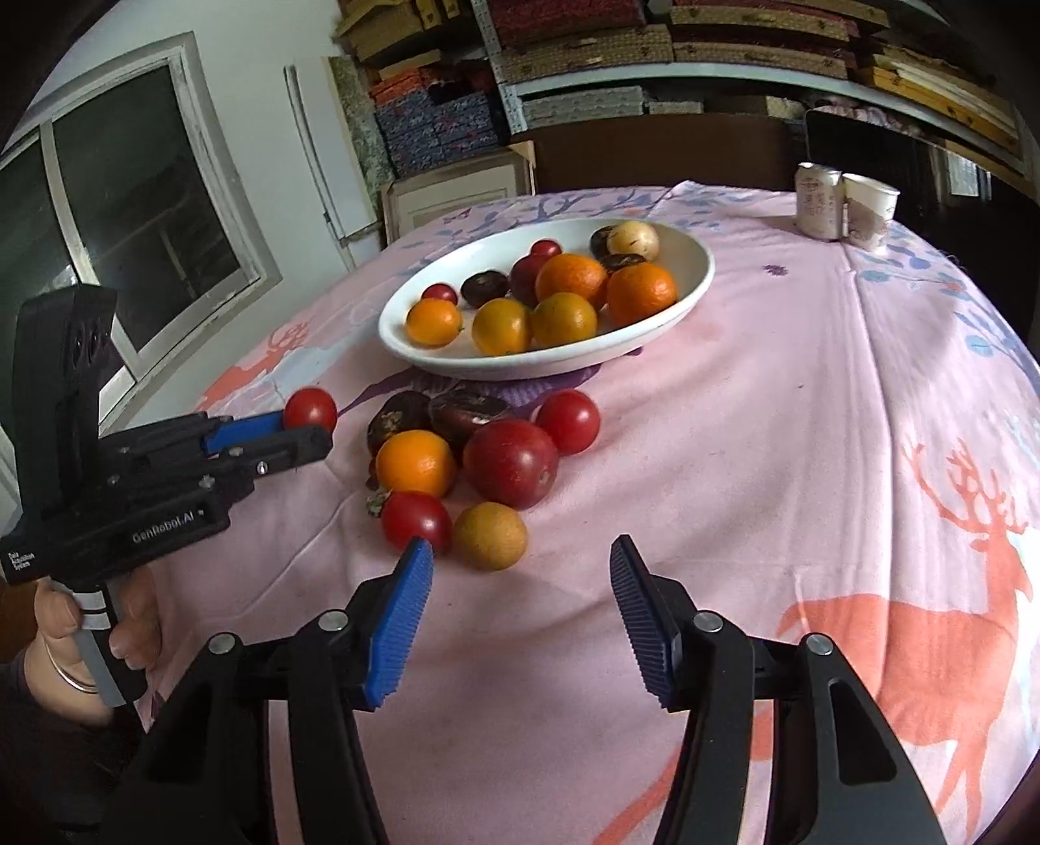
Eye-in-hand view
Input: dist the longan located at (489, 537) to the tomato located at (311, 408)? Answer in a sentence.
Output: I get 11 cm.
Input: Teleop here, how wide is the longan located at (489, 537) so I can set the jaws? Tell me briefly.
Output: Roughly 3 cm.
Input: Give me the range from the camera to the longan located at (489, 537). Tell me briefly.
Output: Looks like 14 cm.
